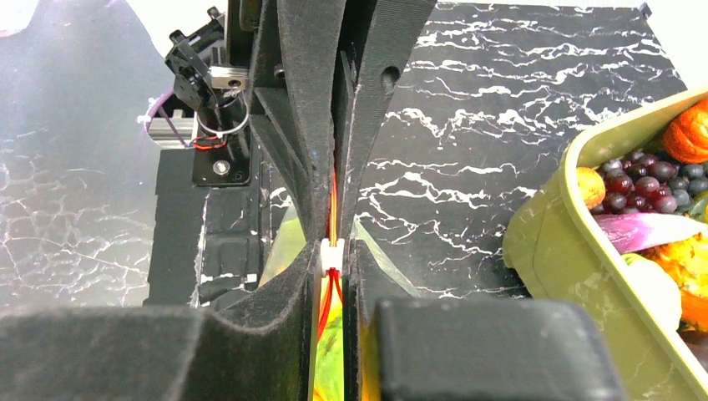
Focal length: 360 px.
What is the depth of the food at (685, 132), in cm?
40.2
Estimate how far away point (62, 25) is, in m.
0.528
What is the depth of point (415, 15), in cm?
12.0
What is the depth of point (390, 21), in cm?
11.9
